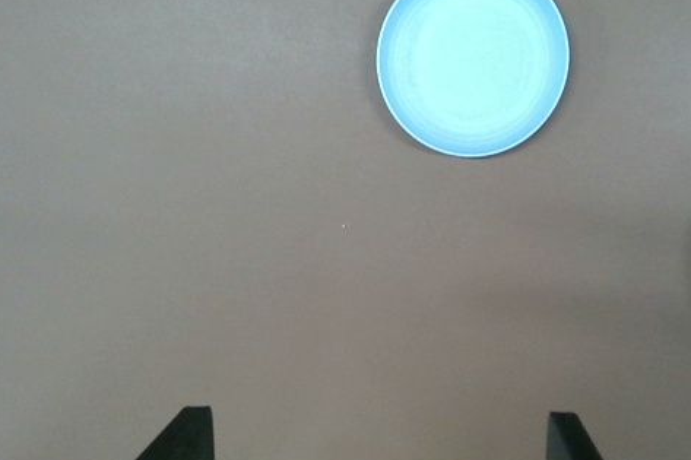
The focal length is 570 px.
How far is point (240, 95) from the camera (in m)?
0.625
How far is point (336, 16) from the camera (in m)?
0.604
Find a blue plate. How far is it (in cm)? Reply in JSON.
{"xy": [475, 50], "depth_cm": 59.9}
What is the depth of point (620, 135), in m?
0.617
